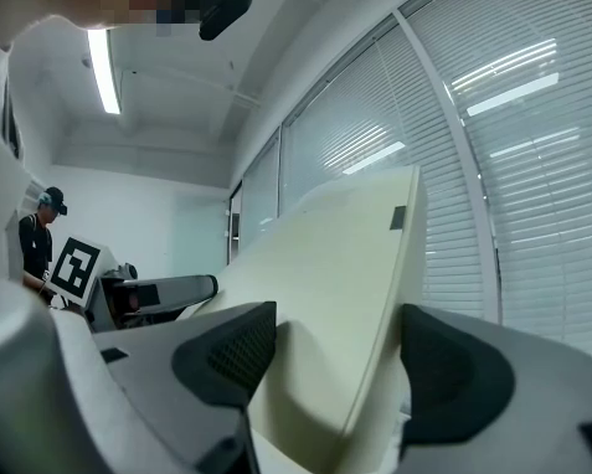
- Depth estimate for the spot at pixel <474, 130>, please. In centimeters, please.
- It's about 30.1cm away.
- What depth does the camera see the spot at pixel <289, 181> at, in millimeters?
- The camera is 1198mm from the spot at pixel <289, 181>.
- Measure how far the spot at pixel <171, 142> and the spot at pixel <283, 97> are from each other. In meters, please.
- About 2.544m, straight-line.
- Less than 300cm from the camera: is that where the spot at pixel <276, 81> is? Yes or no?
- yes
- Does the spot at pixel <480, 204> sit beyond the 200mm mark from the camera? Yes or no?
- yes
